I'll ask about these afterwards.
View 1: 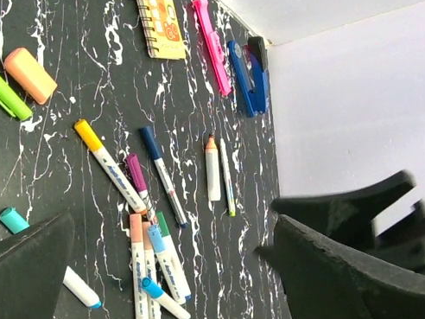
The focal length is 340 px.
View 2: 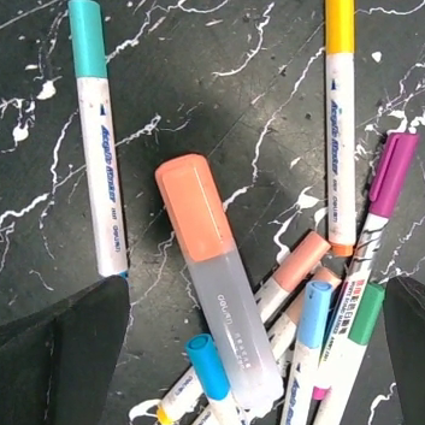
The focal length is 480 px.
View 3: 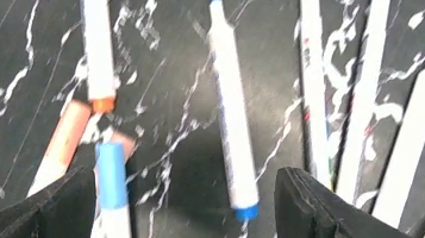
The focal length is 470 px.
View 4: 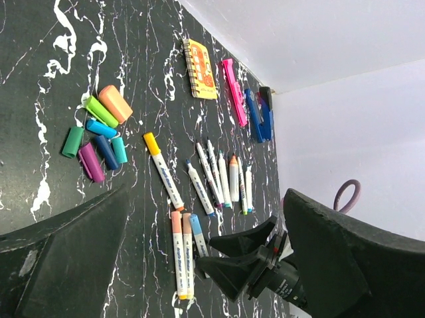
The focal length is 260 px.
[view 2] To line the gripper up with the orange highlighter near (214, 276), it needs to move 2.0 centimetres left.
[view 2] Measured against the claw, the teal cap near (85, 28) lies left.
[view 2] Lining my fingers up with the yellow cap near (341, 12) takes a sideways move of 3.6 centimetres right.
